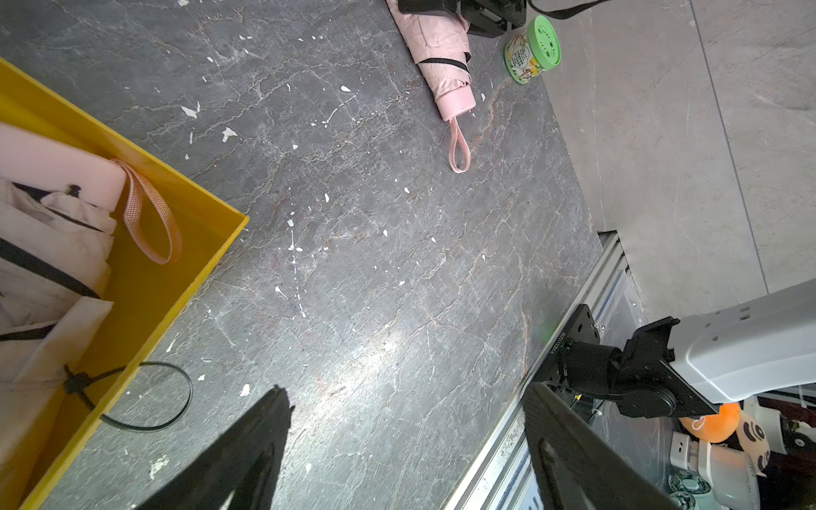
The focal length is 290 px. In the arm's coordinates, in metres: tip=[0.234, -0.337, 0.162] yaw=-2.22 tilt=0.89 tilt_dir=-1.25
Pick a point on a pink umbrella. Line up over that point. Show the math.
Pink umbrella: at (434, 36)
Going straight down, the gripper lands at: (295, 355)
Offset right in the image ≈ 0.103 m
Offset up in the image ≈ 0.288 m
Image right, in the arm's axes = (cos(yaw), sin(yaw)) = (cos(-2.22), sin(-2.22)) = (-0.605, -0.797)
Image up, in the arm's axes = (-sin(yaw), cos(yaw)) = (0.797, -0.605)
Move = offset right * image right + offset up * image up = 0.103 * (-0.605, -0.797) + 0.288 * (0.797, -0.605) = (0.167, -0.256) m
New position = tip + move = (0.234, -0.337) + (0.167, -0.256) = (0.401, -0.593) m
Length of the move = sqrt(0.167^2 + (-0.256)^2) = 0.306 m
Already lined up (within 0.02 m)? 0.306 >= 0.02, so no
